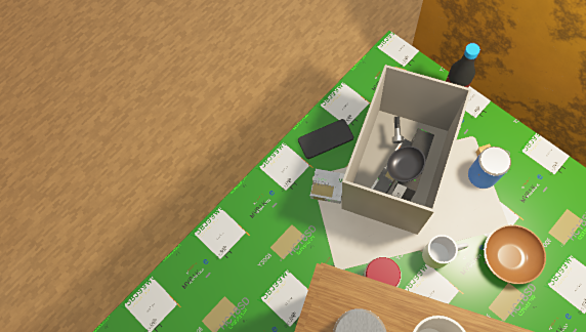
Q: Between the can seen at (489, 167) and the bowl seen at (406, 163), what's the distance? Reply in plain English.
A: It's about 203 mm.
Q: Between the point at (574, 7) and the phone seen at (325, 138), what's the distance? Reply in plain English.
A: It's about 662 mm.
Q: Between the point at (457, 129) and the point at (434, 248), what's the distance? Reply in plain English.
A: It's about 309 mm.
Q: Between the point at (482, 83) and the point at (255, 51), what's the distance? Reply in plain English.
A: It's about 1030 mm.
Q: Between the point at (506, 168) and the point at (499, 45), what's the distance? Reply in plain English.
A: It's about 461 mm.
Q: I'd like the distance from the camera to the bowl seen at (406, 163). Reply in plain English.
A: 1085 mm from the camera.
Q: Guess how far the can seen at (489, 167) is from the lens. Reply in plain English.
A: Estimated at 1111 mm.
